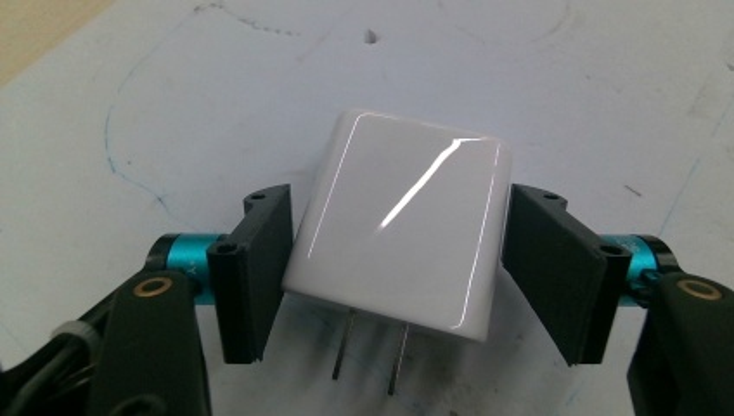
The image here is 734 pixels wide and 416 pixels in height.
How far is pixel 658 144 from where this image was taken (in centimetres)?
12.0

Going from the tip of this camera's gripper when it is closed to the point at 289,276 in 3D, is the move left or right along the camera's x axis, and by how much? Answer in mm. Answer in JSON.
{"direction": "left", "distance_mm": 27}

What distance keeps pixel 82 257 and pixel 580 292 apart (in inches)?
5.18

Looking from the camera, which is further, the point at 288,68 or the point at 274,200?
the point at 288,68

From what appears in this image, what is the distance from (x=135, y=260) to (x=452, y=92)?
11.5cm

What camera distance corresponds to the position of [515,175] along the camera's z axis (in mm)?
117

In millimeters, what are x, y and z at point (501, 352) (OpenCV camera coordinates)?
(36, 39, 99)

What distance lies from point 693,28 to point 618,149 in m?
0.064

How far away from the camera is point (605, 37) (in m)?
0.137

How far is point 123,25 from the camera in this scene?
0.480 ft

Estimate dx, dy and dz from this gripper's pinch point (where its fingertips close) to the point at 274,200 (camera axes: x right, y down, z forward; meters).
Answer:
(-0.031, -0.008, -0.027)

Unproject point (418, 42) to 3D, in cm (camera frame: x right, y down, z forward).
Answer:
(1.9, -6.1, 13.8)

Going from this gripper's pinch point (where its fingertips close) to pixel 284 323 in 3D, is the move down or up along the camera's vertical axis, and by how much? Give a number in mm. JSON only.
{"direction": "down", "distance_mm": 25}

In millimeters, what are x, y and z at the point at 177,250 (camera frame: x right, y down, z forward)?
(-38, 9, 76)

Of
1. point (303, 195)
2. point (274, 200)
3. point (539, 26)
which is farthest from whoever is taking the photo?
point (539, 26)

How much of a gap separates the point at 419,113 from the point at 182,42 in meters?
0.095

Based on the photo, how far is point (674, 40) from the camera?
0.135 meters

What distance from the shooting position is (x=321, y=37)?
0.141m

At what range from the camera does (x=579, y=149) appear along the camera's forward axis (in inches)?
4.73

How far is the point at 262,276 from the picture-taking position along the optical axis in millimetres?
74

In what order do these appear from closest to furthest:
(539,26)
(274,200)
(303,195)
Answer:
(274,200) → (303,195) → (539,26)

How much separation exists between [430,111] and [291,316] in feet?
0.259

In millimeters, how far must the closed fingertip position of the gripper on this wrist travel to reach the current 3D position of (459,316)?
41

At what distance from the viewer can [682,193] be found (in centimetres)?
11.4

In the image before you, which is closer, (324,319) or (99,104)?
(324,319)

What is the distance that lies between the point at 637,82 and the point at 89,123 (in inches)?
7.55
